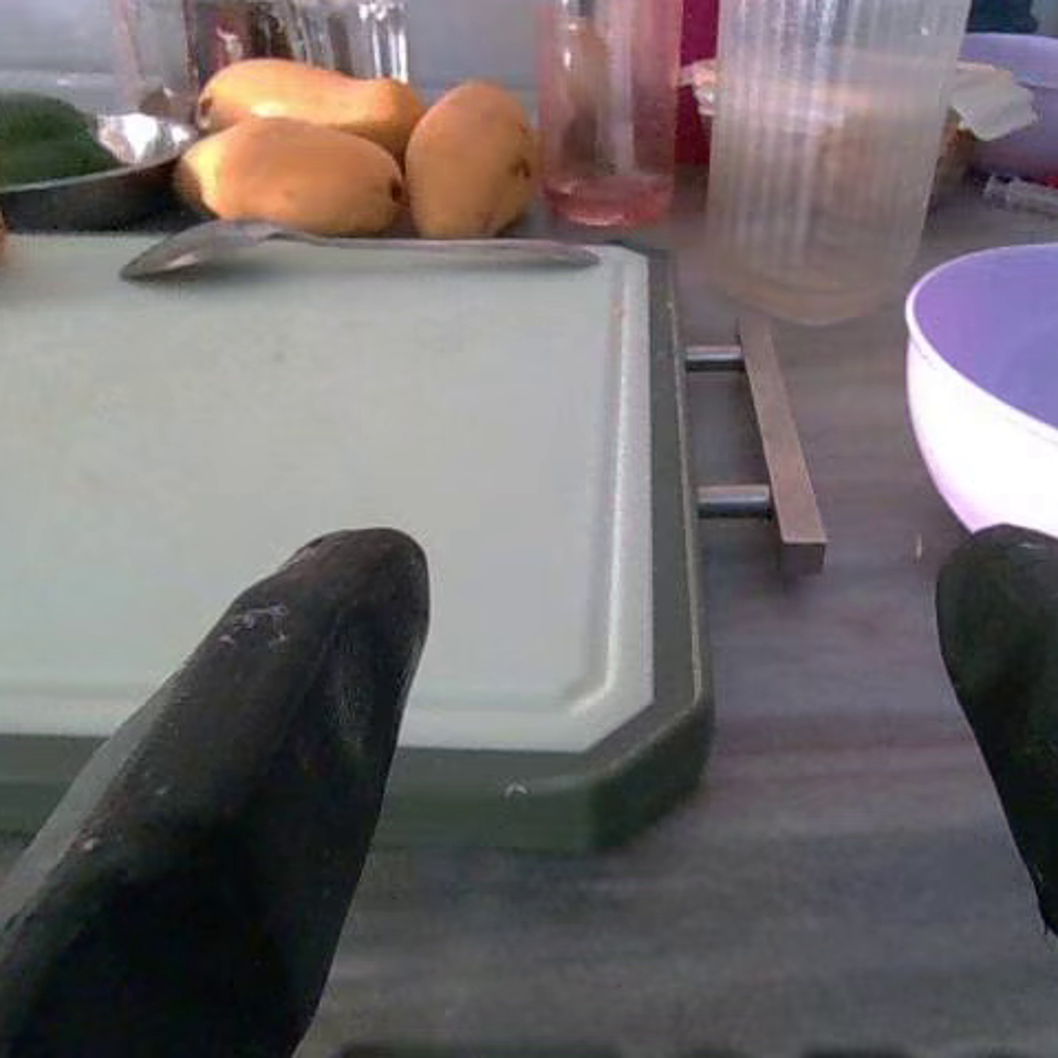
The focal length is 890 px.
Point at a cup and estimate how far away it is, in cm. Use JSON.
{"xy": [609, 54], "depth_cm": 41.5}
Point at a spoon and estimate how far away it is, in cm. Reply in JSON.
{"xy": [212, 241], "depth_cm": 34.2}
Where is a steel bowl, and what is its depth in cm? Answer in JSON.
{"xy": [120, 197], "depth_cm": 42.3}
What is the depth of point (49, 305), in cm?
31.6
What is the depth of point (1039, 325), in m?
0.25
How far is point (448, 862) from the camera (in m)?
0.16
